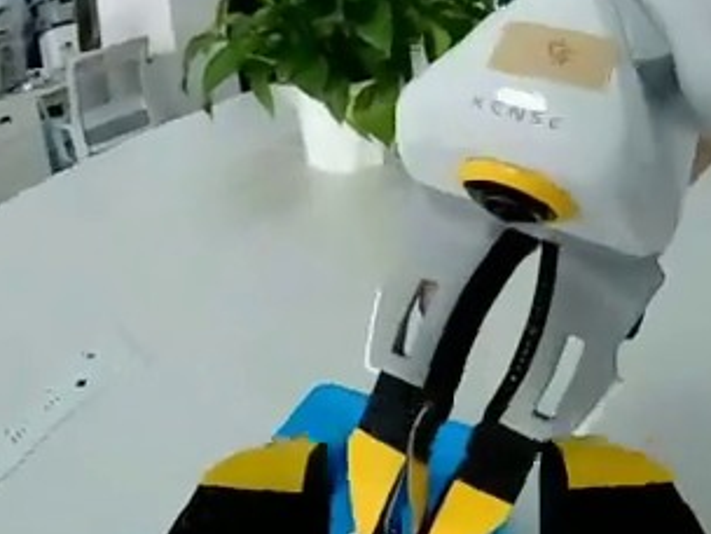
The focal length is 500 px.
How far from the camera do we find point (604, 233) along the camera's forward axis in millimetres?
102

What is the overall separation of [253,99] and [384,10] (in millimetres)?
726

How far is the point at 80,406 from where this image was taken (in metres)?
0.336

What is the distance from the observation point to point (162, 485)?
0.908 ft

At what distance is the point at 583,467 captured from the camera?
8.5 cm

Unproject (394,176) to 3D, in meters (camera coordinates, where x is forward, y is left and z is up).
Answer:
(0.643, -0.050, 0.119)

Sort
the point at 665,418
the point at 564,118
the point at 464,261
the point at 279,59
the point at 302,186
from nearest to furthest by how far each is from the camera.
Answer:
1. the point at 564,118
2. the point at 464,261
3. the point at 665,418
4. the point at 279,59
5. the point at 302,186

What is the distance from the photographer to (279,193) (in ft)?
2.069

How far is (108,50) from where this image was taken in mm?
1980

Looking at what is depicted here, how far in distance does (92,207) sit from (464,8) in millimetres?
588

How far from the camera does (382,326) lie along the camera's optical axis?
161 millimetres

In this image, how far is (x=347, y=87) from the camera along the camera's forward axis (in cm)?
53.2

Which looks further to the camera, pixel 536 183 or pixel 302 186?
pixel 302 186

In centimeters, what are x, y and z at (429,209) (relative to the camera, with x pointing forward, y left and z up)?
(15.6, -2.3, 1.8)

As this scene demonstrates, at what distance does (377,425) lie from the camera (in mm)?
155

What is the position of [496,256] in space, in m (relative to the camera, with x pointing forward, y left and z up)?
(0.150, -0.044, 0.003)

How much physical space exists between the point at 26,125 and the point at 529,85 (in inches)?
102.88

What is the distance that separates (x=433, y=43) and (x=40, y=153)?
2.321 meters

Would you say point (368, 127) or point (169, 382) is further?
point (368, 127)

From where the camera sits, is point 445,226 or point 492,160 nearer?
point 492,160

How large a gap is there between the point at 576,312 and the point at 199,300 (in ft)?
1.234

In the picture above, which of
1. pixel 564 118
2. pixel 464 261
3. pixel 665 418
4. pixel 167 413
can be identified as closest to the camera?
pixel 564 118

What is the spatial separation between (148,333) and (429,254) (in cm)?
33.2
